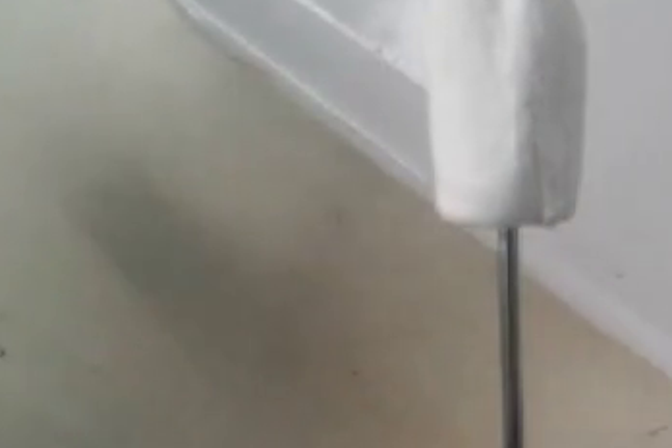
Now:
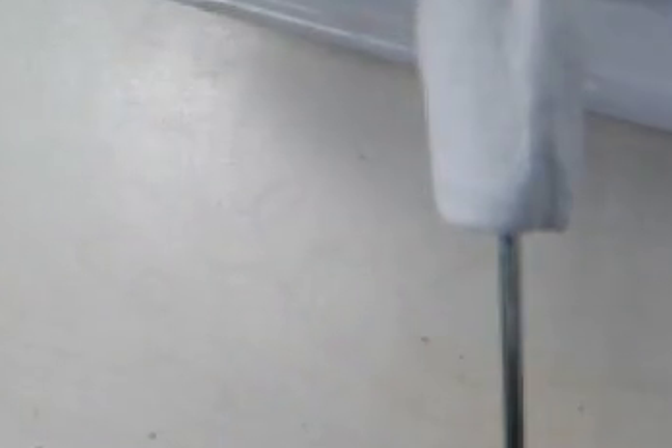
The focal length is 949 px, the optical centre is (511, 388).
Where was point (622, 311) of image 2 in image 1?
[501, 414]
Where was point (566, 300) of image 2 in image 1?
[463, 391]
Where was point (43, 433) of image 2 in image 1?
[5, 336]
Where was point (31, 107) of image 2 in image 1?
[51, 64]
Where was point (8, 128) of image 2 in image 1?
[25, 73]
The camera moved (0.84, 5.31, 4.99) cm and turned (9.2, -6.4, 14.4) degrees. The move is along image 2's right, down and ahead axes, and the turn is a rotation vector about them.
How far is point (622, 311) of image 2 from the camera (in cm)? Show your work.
In image 1: (501, 414)
Lens distortion: small
Corrected for the turn = (501, 414) rotated by (-9.2, 6.4, -14.4) degrees = (634, 556)
Shift in y = 556 - 311 = 245 px
Pixels from centre = 556 - 388 = 168 px
Depth = (focal length · move down - pixels from centre · move ahead) / shift = (949 · 5.31 - 168 · 4.99) / 245 = (5039.19 - 838.32) / 245 = 4200.87 / 245 = 17.1 cm
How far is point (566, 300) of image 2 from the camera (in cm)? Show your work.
In image 1: (463, 391)
Lens distortion: small
Corrected for the turn = (463, 391) rotated by (-9.2, 6.4, -14.4) degrees = (590, 542)
Shift in y = 542 - 300 = 242 px
Pixels from centre = 542 - 388 = 154 px
Depth = (focal length · move down - pixels from centre · move ahead) / shift = (949 · 5.31 - 154 · 4.99) / 242 = (5039.19 - 768.46) / 242 = 4270.73 / 242 = 17.6 cm
